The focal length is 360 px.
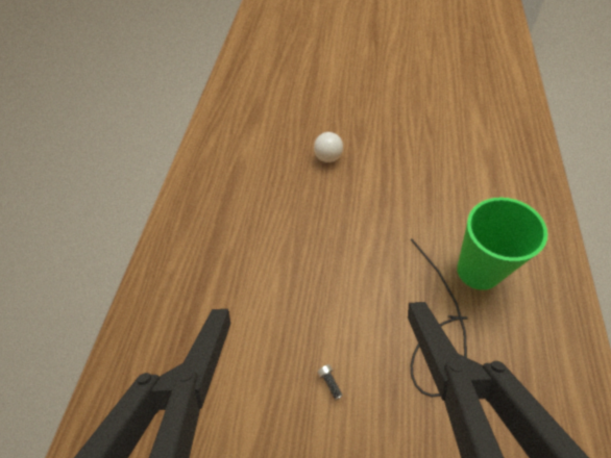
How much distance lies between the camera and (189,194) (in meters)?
0.511

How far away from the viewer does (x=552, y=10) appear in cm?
176.8

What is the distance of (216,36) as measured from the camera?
81.41 inches

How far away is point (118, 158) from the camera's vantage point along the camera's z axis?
165.7 cm

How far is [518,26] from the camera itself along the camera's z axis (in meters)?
0.600

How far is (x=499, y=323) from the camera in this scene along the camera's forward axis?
35.9cm

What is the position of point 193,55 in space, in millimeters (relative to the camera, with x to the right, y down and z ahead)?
(-609, -945, 2002)

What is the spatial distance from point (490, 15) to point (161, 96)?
164.2cm

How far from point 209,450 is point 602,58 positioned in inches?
81.64

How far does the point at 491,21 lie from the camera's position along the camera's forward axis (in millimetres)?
617

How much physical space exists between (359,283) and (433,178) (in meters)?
0.176

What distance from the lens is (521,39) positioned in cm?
58.2

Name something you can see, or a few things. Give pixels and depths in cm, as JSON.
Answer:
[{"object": "cup", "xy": [502, 237], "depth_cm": 36.5}, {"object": "ball", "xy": [328, 147], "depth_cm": 47.3}, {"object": "bolt", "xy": [330, 381], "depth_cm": 34.4}]

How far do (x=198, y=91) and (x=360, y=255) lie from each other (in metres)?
1.693

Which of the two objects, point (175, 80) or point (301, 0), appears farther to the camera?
point (175, 80)

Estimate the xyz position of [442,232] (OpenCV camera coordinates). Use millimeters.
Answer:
(163, 5, 422)

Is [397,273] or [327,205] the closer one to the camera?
[397,273]

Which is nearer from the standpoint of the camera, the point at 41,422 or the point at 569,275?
the point at 569,275
